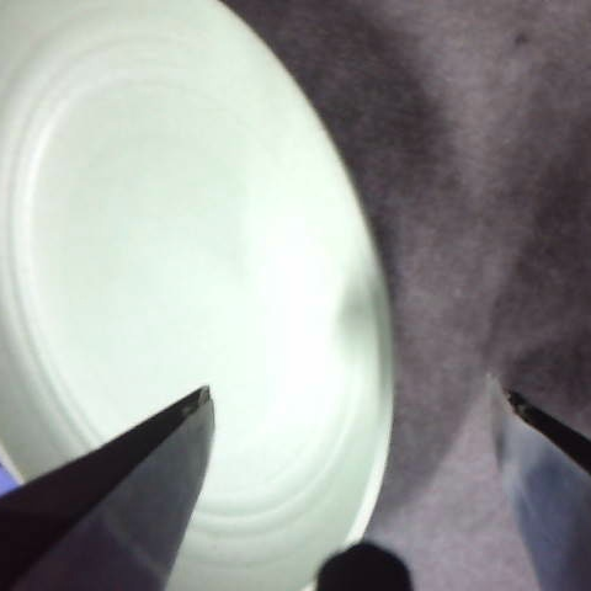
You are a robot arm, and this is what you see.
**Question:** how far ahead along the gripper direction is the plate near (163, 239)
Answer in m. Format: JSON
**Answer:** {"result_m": 0.052}

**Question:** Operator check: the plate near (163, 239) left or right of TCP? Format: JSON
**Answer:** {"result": "left"}

